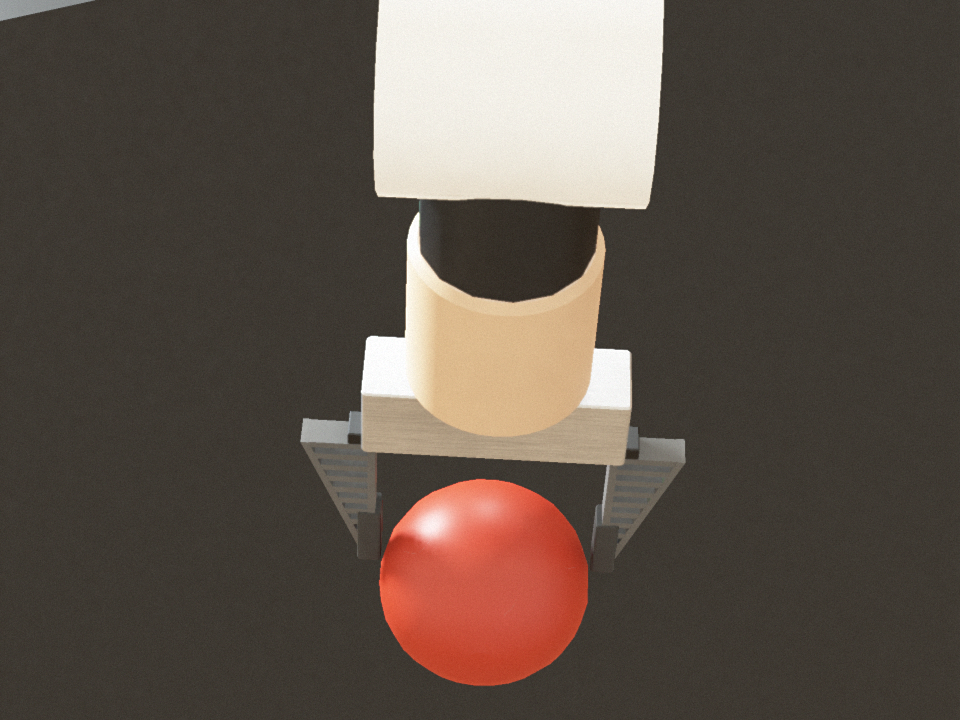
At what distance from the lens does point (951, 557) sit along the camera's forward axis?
175.4 centimetres

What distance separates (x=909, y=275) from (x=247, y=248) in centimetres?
47.0

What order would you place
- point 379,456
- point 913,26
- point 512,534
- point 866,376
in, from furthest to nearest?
1. point 866,376
2. point 379,456
3. point 913,26
4. point 512,534

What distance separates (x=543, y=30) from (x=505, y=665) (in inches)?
11.50

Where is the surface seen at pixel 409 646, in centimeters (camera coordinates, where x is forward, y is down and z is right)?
(87.2, 11.1, -2.7)

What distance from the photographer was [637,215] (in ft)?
4.307

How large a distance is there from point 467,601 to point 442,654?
0.028 meters

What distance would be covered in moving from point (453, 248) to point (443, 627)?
0.615 ft

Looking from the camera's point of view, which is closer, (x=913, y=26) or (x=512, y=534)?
(x=512, y=534)

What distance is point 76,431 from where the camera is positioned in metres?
1.273

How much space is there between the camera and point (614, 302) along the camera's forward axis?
4.478 ft

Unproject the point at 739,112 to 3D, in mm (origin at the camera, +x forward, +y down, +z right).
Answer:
(1279, -140, 147)

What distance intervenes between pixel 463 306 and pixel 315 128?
44.9 cm

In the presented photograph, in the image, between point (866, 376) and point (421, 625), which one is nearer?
point (421, 625)

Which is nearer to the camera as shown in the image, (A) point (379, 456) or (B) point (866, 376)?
(A) point (379, 456)

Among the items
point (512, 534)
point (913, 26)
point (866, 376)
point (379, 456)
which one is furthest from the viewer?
point (866, 376)

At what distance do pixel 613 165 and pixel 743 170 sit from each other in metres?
0.652

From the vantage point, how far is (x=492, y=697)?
1.656m

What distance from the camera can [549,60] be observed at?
2.183 ft

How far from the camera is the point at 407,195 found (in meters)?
0.706

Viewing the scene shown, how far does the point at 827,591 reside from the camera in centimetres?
172.2

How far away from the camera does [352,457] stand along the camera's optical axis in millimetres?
835

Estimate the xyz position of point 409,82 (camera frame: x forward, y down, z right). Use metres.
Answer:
(0.667, -0.082, -0.021)
